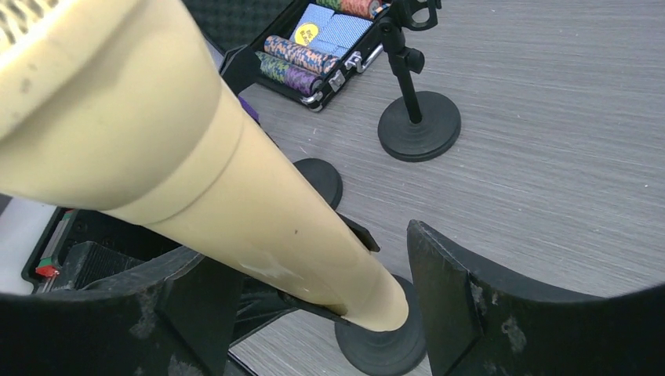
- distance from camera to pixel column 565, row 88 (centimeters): 43
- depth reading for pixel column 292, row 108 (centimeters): 59
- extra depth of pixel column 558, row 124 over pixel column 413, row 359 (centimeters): 7
